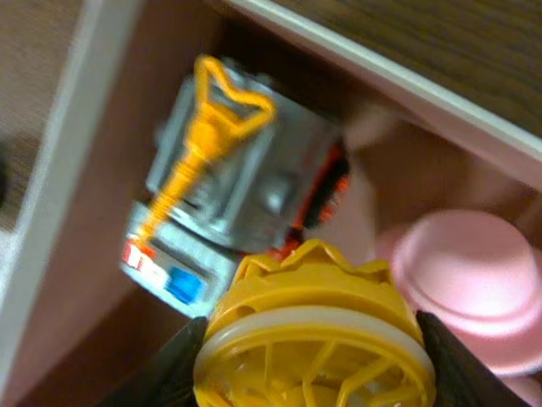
Q1. Which one is more in the foreground, the spot at pixel column 347, row 288 or the spot at pixel column 496, row 236?
A1. The spot at pixel column 347, row 288 is closer to the camera.

Q2. Which sits in front relative to the camera, the spot at pixel column 233, row 336 or the spot at pixel column 307, row 184?
A2. The spot at pixel column 233, row 336, it seems.

Q3. When you look at this photo, can you tell me which of the two, the spot at pixel column 270, row 299 or the spot at pixel column 98, row 191, is positioned farther away from the camera that took it?
A3. The spot at pixel column 98, row 191, by depth.

